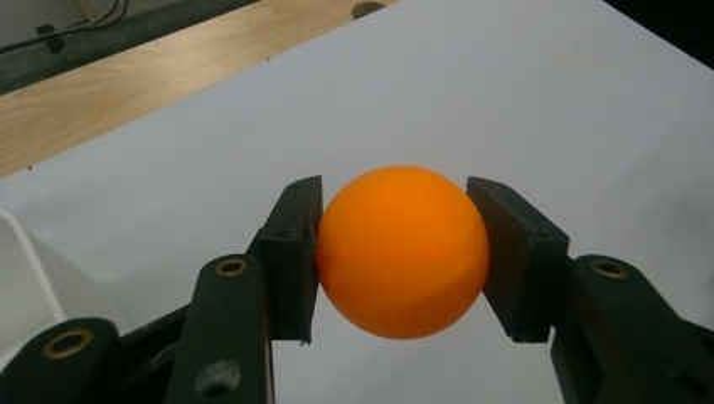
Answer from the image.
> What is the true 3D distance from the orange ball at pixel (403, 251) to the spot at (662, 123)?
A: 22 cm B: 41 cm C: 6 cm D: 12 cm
B
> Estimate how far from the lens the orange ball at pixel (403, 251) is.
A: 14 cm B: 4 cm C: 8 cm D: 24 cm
C
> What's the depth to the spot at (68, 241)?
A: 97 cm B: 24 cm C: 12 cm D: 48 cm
B
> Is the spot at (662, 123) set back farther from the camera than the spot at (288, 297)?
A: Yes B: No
A
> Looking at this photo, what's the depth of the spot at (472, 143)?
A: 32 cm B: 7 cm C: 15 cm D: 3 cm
A
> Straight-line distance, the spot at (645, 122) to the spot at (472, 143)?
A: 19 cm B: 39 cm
A
